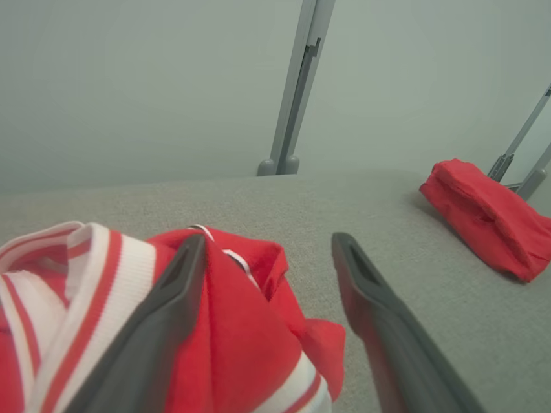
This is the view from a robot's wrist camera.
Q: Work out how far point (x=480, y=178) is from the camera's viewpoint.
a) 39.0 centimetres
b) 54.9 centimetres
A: a)
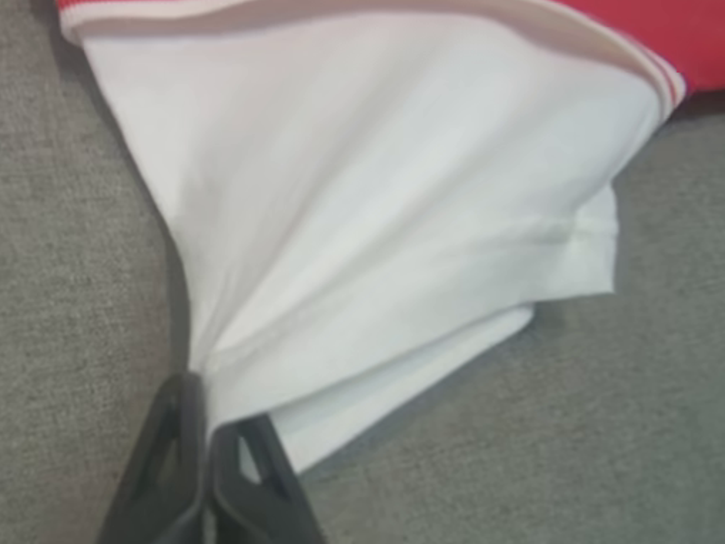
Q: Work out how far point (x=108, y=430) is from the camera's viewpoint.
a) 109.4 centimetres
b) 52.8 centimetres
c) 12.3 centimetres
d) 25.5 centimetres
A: c)
